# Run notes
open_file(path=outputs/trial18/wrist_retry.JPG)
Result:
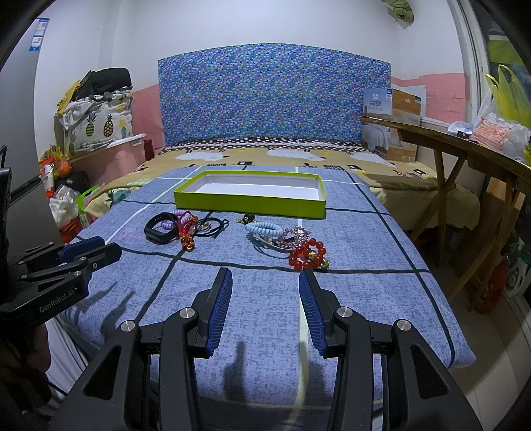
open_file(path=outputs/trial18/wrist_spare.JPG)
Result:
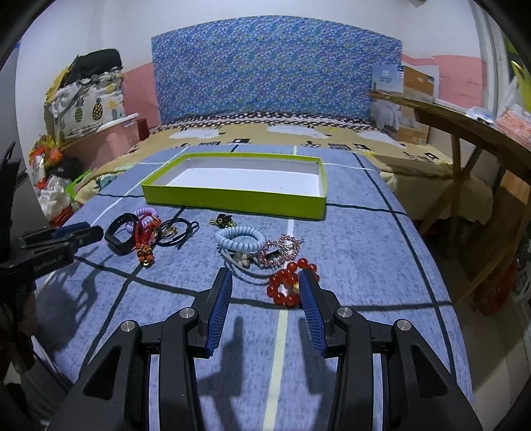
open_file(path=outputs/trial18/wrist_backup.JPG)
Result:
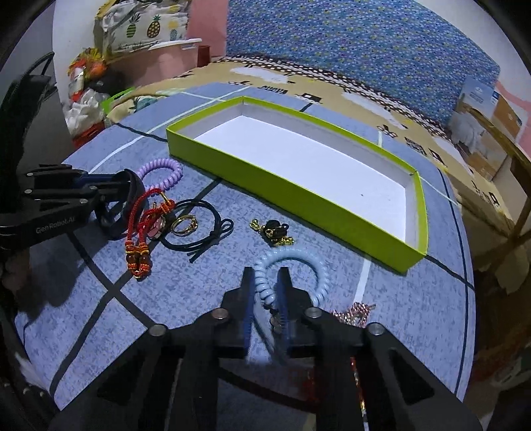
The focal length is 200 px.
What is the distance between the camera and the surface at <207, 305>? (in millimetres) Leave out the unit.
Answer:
121
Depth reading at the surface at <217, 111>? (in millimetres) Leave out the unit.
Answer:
248
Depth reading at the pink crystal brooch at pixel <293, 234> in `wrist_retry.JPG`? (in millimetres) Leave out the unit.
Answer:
281
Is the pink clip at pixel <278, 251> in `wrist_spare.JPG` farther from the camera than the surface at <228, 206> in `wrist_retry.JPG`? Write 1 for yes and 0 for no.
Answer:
0
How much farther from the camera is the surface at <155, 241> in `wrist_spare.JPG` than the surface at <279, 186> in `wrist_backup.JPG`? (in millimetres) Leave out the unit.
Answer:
59
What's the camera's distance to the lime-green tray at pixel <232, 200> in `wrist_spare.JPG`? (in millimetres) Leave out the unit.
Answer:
263
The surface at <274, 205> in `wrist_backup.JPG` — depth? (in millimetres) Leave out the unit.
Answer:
179
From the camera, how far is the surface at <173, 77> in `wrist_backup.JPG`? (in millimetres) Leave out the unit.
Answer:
668
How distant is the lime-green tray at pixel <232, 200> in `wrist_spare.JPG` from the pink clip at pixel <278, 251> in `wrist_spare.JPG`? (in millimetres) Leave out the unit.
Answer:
97
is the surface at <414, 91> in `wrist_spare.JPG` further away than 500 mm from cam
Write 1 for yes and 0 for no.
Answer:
1
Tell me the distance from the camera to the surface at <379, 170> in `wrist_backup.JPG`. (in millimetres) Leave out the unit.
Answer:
240
